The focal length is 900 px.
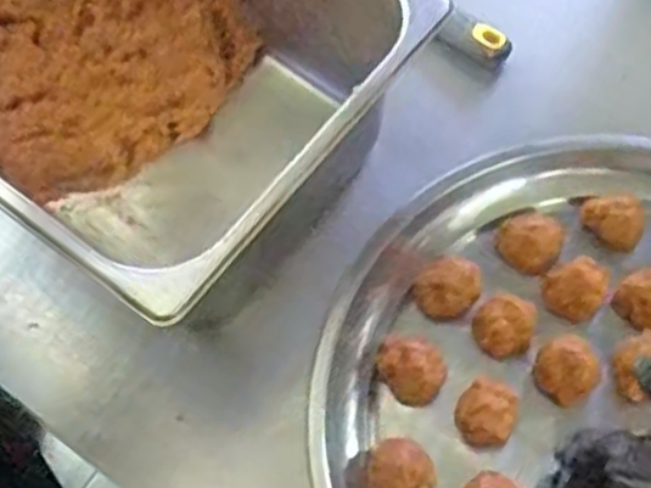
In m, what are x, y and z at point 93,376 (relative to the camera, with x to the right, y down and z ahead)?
(-0.154, 0.088, 0.601)

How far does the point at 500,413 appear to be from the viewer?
55.8 centimetres

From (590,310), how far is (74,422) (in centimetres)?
34.9

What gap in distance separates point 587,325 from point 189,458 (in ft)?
0.93

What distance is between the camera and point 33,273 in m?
0.64

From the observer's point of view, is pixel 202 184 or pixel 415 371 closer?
pixel 415 371

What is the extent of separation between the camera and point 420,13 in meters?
0.54

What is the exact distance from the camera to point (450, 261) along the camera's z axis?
0.60 meters

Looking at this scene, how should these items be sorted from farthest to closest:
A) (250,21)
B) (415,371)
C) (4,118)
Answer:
(250,21), (4,118), (415,371)

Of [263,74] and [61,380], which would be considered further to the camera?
[263,74]

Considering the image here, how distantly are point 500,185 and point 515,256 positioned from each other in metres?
0.05

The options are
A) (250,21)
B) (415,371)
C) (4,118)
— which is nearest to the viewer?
(415,371)

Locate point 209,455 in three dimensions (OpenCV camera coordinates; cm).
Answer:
(-7.8, 14.4, 61.1)

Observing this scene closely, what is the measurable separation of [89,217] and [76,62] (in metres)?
0.11

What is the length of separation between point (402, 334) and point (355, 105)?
0.16 meters

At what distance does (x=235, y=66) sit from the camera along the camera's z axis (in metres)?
0.69

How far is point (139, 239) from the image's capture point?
674 millimetres

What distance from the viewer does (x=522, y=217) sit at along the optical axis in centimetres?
61.7

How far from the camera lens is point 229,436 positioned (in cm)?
61.5

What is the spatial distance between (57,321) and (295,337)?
163mm

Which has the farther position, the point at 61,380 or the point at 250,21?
the point at 250,21

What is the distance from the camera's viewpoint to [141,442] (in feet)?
1.97

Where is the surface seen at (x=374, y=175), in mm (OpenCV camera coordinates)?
(36, -50, 653)
